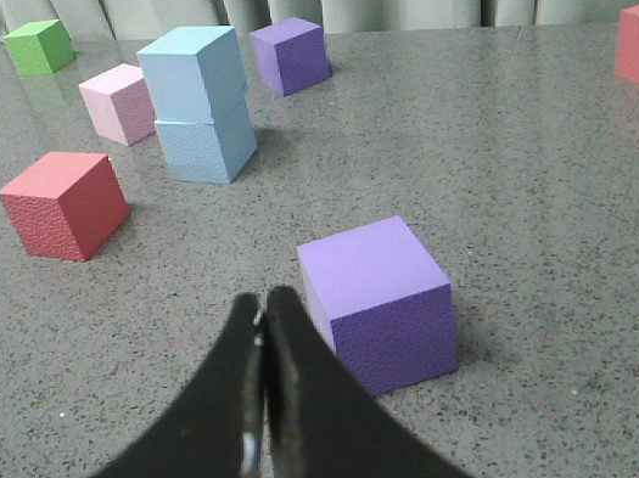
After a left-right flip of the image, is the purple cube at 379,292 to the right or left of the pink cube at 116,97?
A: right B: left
B
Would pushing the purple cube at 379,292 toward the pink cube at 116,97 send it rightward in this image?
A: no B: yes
A
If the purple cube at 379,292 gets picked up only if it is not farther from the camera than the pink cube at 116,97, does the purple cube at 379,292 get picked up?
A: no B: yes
B
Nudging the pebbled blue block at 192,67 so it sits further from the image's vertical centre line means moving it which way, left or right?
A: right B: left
B
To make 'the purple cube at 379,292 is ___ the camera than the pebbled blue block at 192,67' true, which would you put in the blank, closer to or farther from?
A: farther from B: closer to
B
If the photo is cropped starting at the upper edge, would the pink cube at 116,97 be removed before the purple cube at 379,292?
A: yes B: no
A
